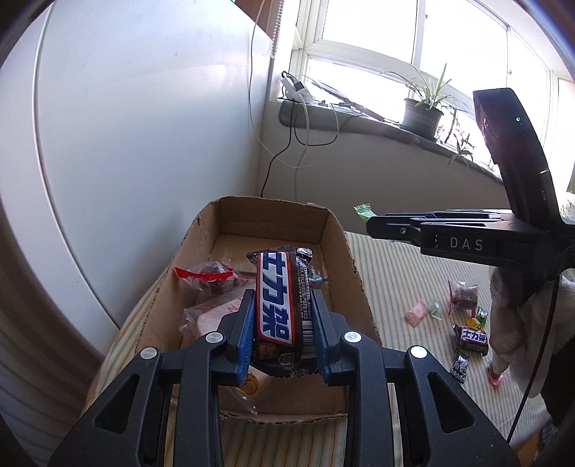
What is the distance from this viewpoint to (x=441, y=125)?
1.708ft

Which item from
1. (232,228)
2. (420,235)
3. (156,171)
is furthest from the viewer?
(232,228)

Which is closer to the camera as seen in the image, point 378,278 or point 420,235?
point 420,235

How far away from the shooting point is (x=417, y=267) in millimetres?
324

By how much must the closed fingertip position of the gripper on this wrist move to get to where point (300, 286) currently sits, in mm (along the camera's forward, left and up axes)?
(-15, -9, 9)

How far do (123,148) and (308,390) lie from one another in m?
0.272

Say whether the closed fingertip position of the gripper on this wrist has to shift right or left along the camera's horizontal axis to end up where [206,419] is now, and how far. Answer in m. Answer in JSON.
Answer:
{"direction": "left", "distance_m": 0.020}

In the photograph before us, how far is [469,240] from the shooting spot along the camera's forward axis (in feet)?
0.263

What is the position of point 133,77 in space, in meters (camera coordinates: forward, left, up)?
(0.122, 0.134, 0.144)

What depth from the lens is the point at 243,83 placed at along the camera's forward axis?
37.4cm

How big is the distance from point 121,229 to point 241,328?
174 millimetres

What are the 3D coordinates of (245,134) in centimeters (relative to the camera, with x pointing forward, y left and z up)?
(48.7, 9.1, 25.1)

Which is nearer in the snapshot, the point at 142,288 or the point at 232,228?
the point at 142,288

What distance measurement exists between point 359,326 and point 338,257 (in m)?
0.098

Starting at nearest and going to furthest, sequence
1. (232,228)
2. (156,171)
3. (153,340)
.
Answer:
1. (153,340)
2. (156,171)
3. (232,228)

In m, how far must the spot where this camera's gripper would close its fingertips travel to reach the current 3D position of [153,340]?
0.106

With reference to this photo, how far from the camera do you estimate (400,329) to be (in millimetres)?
223

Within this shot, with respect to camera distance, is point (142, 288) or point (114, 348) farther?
point (142, 288)

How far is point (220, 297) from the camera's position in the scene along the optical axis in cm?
18.1

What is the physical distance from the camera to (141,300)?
0.682ft

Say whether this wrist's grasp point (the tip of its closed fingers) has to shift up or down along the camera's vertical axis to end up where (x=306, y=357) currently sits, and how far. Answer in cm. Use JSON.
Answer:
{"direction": "down", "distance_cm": 2.1}

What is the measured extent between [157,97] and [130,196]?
0.108m

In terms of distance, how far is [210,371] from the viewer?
61 millimetres

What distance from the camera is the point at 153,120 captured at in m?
0.178

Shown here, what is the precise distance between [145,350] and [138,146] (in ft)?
0.634

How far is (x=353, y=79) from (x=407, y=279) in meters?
1.296

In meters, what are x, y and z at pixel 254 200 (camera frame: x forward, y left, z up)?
(0.298, 0.040, 0.053)
